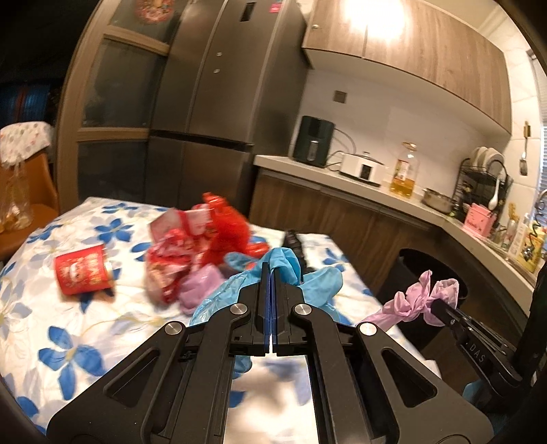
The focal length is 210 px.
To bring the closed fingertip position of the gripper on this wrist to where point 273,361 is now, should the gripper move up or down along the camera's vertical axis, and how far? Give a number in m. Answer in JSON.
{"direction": "down", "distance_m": 0.135}

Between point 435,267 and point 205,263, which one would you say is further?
point 435,267

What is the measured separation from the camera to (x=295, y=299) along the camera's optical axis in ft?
0.30

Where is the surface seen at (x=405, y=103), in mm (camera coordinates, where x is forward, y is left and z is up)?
(1096, -961, 812)

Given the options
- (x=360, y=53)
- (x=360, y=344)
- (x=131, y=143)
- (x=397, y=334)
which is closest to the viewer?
(x=360, y=344)

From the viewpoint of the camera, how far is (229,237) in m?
0.31

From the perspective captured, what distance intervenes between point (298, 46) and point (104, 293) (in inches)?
55.28

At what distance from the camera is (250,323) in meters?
0.08

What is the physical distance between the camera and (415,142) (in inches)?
45.23

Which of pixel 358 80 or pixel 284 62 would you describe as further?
pixel 358 80

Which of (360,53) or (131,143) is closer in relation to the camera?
(360,53)

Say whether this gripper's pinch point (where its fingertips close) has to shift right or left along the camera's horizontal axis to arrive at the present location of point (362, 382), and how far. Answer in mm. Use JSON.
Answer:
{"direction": "right", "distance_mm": 32}

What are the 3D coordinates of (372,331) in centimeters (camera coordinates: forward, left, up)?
(6.4, -3.9, -4.4)

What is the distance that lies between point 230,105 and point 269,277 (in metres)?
0.93

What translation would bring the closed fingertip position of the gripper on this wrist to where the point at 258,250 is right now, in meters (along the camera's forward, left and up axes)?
(0.200, 0.020, -0.018)

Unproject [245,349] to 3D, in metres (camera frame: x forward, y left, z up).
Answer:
(0.067, 0.010, -0.050)

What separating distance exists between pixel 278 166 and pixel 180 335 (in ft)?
3.11

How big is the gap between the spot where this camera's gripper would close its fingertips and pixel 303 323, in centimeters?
5.9

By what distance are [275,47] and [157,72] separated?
2.705 ft

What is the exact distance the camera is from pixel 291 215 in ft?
3.34

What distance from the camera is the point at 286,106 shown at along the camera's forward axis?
44.64 inches

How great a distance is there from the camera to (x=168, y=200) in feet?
3.63

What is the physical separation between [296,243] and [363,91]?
142.1 cm

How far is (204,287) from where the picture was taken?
9.55 inches

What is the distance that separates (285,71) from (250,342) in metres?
1.20

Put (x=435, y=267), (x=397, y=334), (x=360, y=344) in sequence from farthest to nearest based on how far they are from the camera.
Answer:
(x=435, y=267)
(x=397, y=334)
(x=360, y=344)

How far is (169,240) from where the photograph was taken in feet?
0.86
